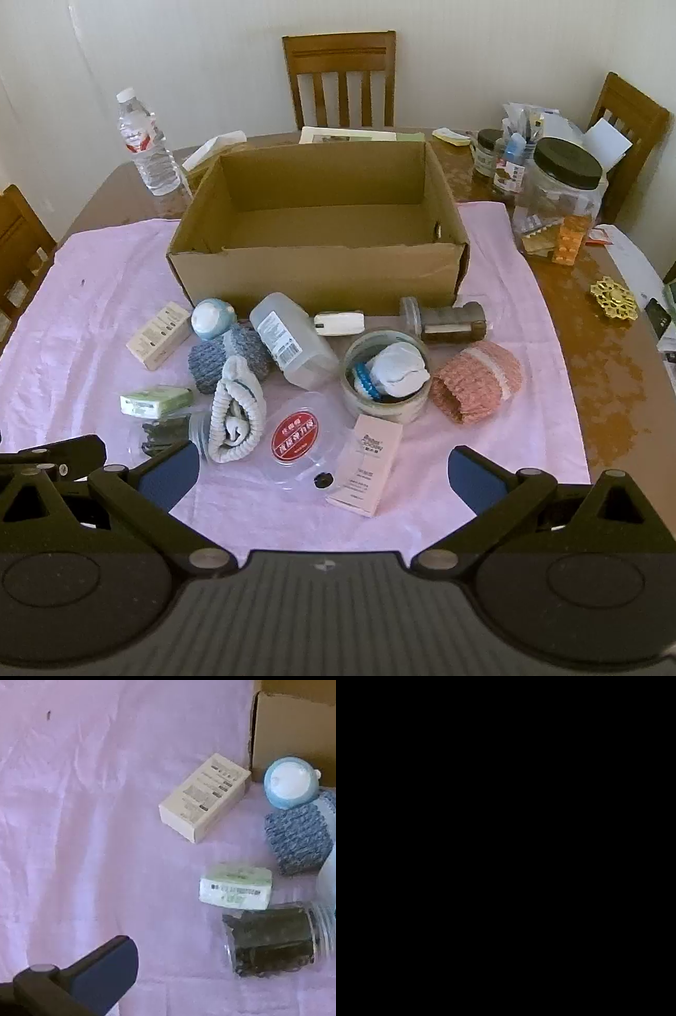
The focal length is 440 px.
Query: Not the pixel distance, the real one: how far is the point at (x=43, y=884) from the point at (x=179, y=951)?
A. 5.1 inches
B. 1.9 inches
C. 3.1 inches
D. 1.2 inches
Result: A.
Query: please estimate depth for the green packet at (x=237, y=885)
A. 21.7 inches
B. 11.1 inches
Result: B.
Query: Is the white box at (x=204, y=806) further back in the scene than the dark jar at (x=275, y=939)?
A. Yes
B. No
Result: A.
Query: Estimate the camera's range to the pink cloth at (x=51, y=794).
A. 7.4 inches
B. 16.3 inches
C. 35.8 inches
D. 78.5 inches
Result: B.
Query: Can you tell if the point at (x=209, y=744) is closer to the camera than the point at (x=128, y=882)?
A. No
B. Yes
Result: A.
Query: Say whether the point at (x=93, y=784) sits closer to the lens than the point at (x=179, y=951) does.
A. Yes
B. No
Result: B.
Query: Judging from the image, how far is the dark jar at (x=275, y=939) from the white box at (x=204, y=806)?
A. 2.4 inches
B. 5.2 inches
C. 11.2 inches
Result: B.
